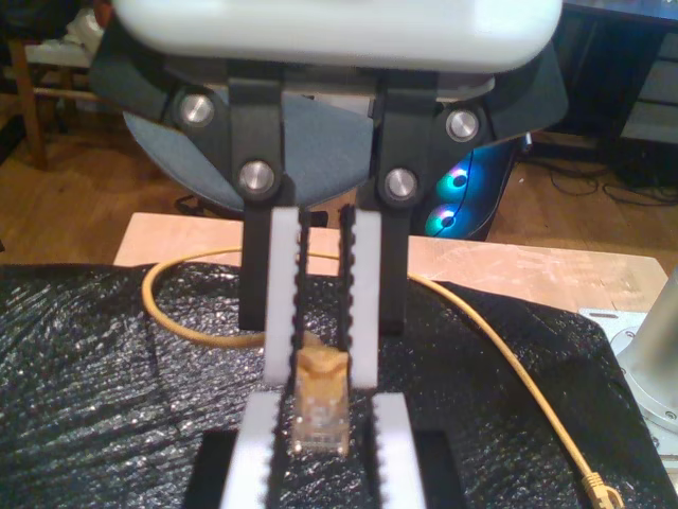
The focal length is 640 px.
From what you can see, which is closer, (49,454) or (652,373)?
(49,454)

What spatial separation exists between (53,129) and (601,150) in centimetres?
215.3

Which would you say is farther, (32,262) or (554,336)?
(32,262)

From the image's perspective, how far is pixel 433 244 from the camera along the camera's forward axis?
0.720m

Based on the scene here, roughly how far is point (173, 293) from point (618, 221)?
2.150 meters

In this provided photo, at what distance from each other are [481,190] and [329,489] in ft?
4.973

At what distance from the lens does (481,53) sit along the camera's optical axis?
12.9 centimetres

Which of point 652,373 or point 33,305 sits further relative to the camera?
point 652,373

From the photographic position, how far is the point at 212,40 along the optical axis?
0.126m

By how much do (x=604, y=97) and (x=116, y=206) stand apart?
1.973 metres

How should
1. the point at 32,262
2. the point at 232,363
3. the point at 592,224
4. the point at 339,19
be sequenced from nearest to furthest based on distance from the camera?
the point at 339,19, the point at 232,363, the point at 32,262, the point at 592,224

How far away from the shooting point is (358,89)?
151 millimetres

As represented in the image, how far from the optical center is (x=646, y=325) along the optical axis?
1.882 feet

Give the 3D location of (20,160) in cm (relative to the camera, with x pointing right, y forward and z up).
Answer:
(-105.9, 216.1, 32.7)

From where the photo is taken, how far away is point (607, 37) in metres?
2.515

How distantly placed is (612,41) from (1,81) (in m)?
2.331

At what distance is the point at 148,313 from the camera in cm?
49.6

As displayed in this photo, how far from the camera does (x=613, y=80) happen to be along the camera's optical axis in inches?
103.89

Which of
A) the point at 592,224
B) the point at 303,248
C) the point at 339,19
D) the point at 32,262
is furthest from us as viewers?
the point at 592,224

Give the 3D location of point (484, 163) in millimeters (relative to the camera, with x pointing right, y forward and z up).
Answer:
(390, 1749, 257)

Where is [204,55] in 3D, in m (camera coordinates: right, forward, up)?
(-0.027, 0.131, 0.041)

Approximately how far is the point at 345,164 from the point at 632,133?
192.5 cm

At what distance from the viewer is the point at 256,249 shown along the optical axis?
0.148 meters
